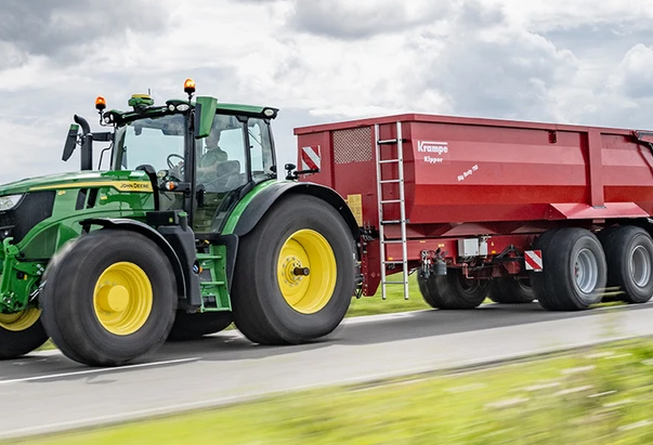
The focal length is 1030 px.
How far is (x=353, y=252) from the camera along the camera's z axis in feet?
38.5

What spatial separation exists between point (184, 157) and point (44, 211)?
166 centimetres

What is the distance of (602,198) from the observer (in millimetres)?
15803

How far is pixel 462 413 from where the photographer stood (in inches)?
144

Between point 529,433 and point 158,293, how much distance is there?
6.55 metres

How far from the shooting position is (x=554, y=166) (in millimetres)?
15004

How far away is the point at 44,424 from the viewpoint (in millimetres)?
6289

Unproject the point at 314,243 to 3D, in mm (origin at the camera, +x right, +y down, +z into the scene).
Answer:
(-134, 230, 11466)

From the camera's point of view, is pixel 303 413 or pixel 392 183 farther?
pixel 392 183

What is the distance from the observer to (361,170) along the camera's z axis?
44.1ft

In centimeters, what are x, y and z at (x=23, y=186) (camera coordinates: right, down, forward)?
(-295, -35, 994)

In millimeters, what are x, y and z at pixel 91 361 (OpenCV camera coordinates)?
(-2063, 1216, 8947)

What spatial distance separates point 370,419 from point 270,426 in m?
0.40

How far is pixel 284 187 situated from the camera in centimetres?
1095

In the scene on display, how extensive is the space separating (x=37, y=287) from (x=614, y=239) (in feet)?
31.1

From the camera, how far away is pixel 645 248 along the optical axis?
1633 cm

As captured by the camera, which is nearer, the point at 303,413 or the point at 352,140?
the point at 303,413

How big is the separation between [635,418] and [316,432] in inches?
50.8

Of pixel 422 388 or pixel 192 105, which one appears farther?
pixel 192 105

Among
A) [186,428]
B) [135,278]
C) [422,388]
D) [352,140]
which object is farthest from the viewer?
[352,140]

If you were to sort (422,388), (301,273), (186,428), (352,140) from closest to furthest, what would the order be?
(186,428)
(422,388)
(301,273)
(352,140)

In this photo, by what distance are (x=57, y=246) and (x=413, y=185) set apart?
4805mm

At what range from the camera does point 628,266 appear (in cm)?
1570
